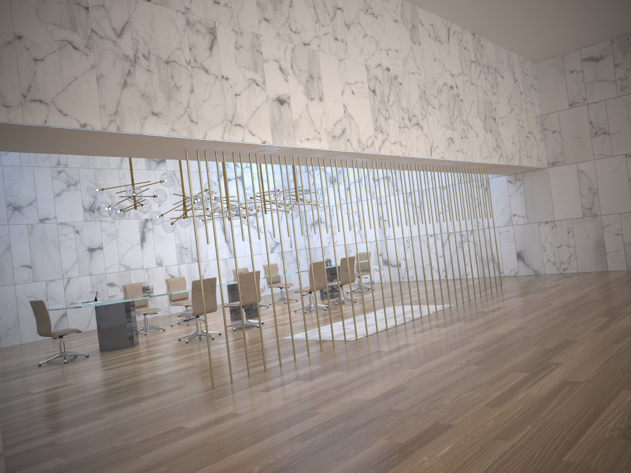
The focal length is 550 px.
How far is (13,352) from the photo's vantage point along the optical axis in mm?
10196

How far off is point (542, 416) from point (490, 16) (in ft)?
26.4

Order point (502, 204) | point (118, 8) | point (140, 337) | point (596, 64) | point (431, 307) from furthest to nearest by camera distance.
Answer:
point (502, 204)
point (596, 64)
point (140, 337)
point (431, 307)
point (118, 8)

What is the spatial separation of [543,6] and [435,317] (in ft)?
18.9

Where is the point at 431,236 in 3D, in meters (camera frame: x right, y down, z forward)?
(3.17, 0.01, 15.00)

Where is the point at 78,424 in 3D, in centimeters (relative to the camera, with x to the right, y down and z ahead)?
(-209, 166, 482)

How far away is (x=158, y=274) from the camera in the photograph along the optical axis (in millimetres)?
13928

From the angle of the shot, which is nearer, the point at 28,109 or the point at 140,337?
the point at 28,109

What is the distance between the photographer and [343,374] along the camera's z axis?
5.52 meters

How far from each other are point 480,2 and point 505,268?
688 centimetres

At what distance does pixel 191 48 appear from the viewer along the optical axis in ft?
17.7

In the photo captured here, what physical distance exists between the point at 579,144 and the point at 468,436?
10.7 m

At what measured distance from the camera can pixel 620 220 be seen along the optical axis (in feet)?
39.1

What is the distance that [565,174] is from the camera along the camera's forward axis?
12582mm

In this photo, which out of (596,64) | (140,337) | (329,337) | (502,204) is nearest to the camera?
(329,337)

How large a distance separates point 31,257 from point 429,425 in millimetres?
10513

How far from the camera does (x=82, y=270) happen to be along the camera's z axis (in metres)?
12.5

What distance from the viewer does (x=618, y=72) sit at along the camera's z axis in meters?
11.7

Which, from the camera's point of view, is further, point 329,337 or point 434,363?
point 329,337

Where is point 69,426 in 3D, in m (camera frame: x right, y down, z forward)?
(-2.16, 1.67, 4.79)

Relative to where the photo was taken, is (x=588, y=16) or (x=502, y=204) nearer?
(x=588, y=16)

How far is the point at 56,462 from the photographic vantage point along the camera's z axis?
391 centimetres

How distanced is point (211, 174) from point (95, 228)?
381 cm
